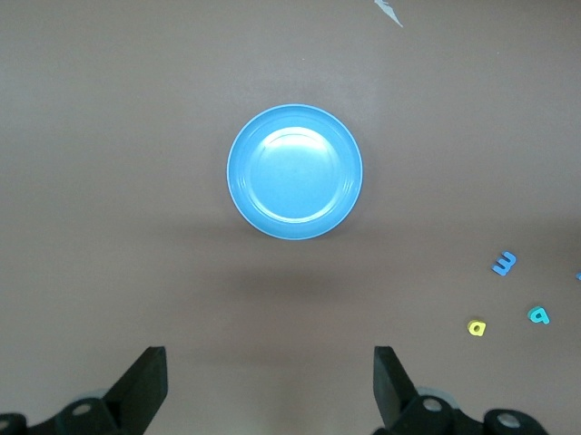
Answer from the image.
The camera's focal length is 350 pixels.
How far does the blue plate at 294,173 lie from the point of view of this shot, in centimeters? Roughly is fine.
53 centimetres
Find the depth of the spot at pixel 341,224. (in centimeters) Roughly is fine.
55 centimetres
What distance is the spot at pixel 75,63 from the camera at, in centimeters? Roughly is fine.
51 centimetres
Quick check: how far is the blue plate at 294,173 from the spot at pixel 225,96, in centimeters? Roughly is fine.
15 centimetres
